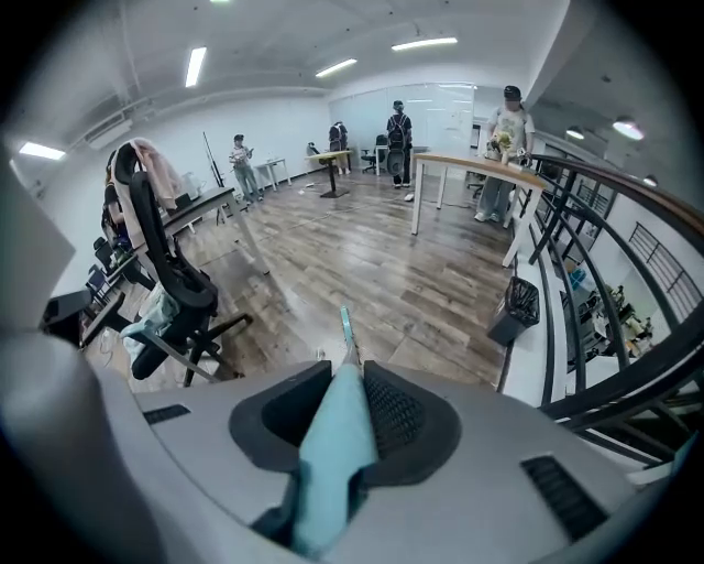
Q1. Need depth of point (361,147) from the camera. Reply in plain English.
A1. The distance between the lens and point (361,147) is 4.43 meters.

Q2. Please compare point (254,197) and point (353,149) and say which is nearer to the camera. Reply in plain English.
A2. Between point (254,197) and point (353,149), the one closer to the camera is point (254,197).

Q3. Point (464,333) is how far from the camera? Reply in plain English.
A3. The depth at point (464,333) is 0.84 meters.

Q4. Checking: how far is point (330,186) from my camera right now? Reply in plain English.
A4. The distance from the camera to point (330,186) comes out to 3.41 meters.

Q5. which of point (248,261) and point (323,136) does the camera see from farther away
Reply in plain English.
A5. As for point (248,261) and point (323,136), the farther away is point (323,136).

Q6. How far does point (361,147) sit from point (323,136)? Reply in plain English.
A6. Measured point to point, point (323,136) and point (361,147) are 1.55 meters apart.

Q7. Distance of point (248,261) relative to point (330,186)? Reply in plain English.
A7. Between point (330,186) and point (248,261), the distance is 2.69 meters.

